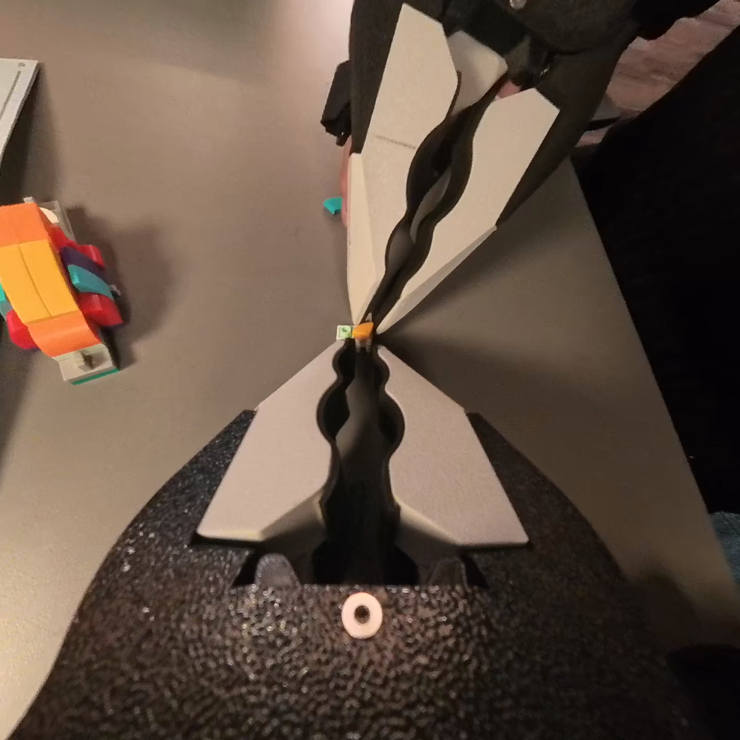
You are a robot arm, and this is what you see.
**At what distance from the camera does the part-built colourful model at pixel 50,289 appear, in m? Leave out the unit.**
0.111

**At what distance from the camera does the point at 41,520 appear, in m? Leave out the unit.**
0.108

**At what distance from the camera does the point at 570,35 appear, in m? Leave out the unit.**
0.114

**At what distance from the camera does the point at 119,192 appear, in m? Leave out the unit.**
0.156

